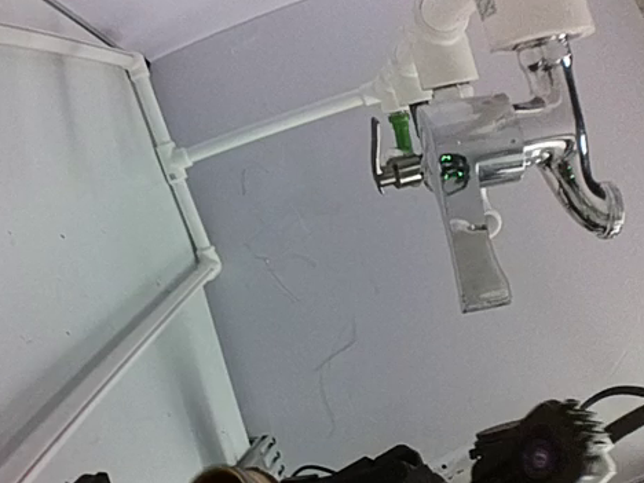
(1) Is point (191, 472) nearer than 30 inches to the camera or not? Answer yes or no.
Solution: yes
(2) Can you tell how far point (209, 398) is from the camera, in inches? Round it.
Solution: 26 inches from the camera.
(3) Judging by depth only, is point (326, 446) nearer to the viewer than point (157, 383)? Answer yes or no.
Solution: no
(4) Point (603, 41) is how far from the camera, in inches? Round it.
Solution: Close to 28 inches.
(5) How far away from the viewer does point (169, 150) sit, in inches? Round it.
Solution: It's about 29 inches away.
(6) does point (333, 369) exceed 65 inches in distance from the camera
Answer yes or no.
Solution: no
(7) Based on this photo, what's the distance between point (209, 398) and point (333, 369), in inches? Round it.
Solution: It's about 9 inches.
